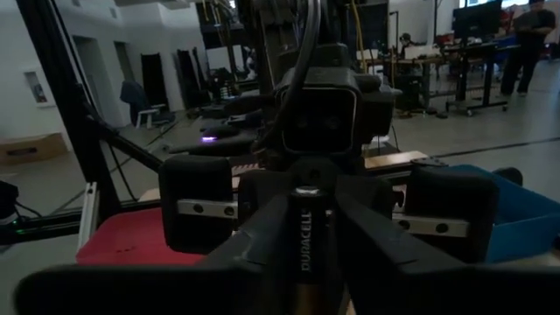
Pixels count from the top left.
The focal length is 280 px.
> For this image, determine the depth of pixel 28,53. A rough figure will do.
401 cm
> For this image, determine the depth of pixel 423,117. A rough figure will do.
415 cm
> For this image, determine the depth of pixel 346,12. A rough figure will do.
115 cm
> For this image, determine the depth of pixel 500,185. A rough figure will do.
46 cm
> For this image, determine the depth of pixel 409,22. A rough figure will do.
476 cm
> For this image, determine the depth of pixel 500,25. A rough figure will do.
360 cm
